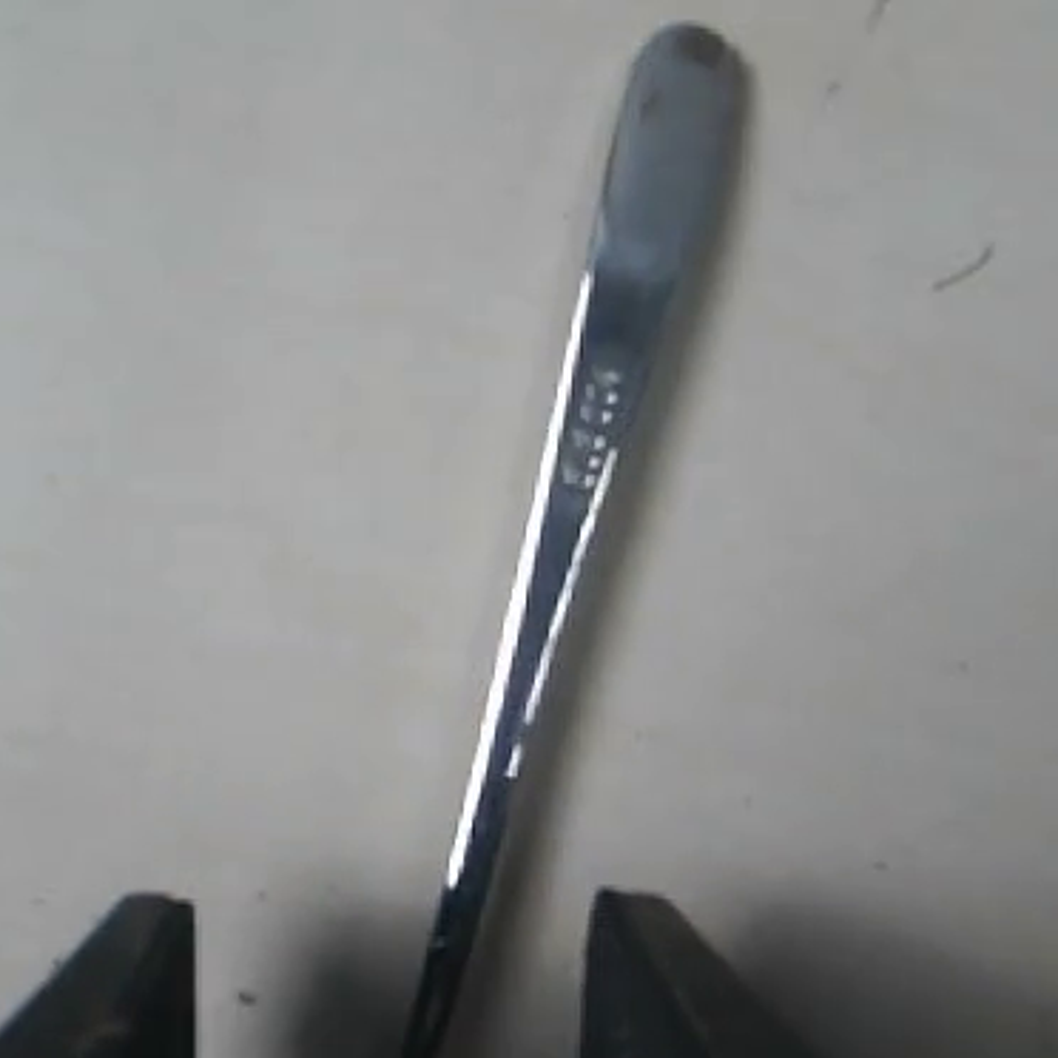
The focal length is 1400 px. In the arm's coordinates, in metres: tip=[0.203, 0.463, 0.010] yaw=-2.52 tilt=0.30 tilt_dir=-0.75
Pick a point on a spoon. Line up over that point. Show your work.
Spoon: at (561, 553)
Where the gripper would land: (405, 928)
Gap right in the image ≈ 0.014 m
Gap up in the image ≈ 0.039 m
Image right, in the arm's axes = (cos(yaw), sin(yaw)) = (cos(-2.52), sin(-2.52)) = (-0.813, -0.582)
Image up, in the arm's axes = (-sin(yaw), cos(yaw)) = (0.582, -0.813)
Move = gap right * image right + gap up * image up = 0.014 * (-0.813, -0.582) + 0.039 * (0.582, -0.813) = (0.011, -0.040) m
Goal = tip + move = (0.203, 0.463) + (0.011, -0.040) = (0.214, 0.423) m
Length of the move = sqrt(0.011^2 + (-0.040)^2) = 0.041 m
Lined up before moving (within 0.02 m)? 0.041 >= 0.02, so no
